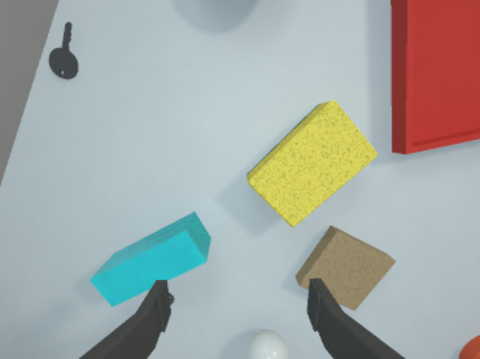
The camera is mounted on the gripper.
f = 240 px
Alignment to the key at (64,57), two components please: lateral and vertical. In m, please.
left by 0.172, then up by 0.156
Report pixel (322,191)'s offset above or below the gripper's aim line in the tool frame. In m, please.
up by 0.030
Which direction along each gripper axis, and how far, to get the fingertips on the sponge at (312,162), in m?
right by 0.072, then up by 0.059, then forward by 0.122
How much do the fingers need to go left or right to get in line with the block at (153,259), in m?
left by 0.086
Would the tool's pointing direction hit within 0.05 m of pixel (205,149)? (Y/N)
N
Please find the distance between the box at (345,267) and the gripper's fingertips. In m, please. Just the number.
0.205
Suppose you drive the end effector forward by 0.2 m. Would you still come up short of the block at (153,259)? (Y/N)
N
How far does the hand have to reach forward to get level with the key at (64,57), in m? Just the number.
0.157
